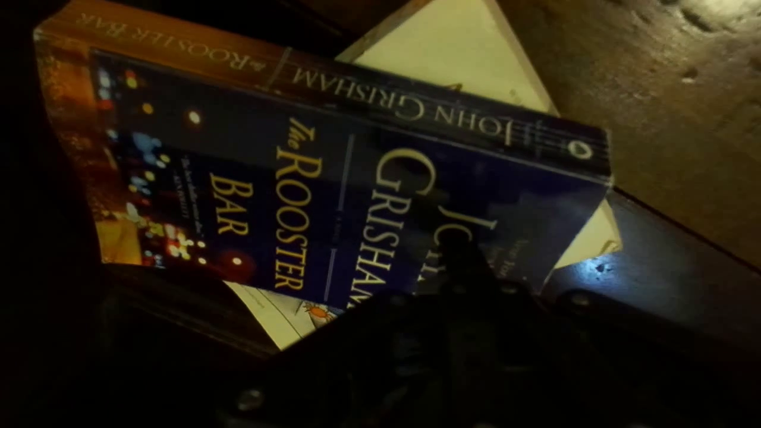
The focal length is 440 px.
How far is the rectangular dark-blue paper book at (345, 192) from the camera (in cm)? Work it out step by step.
Real size ≈ 19.4 cm
Edge pixels: (50, 117), (565, 249)
Apparent size = √((565 - 50)² + (249 - 117)²) = 532 px
Depth = focal length · real size / apparent size = 440 · 19.4 / 532 = 16.0 cm
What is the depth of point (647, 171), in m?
0.191
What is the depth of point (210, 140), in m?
0.154
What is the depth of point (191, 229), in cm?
18.7
